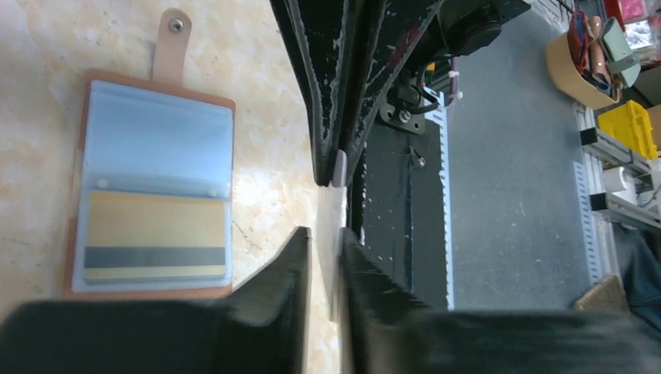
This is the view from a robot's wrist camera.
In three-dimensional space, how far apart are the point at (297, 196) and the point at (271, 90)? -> roughly 97mm
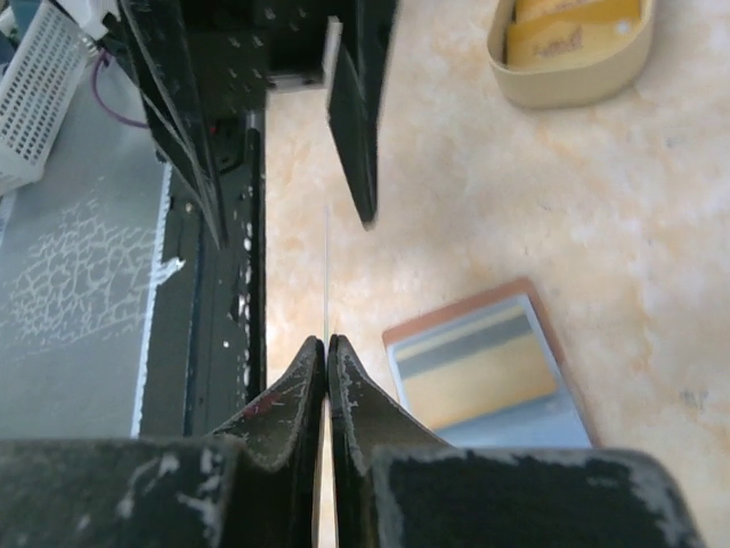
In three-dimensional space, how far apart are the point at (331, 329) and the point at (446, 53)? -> roughly 257mm
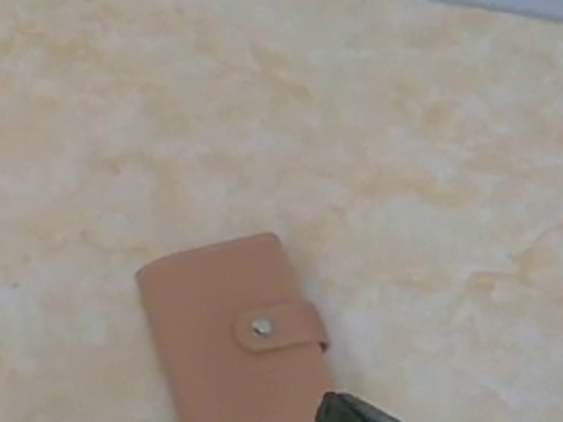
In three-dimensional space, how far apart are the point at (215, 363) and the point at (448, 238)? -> roughly 145mm
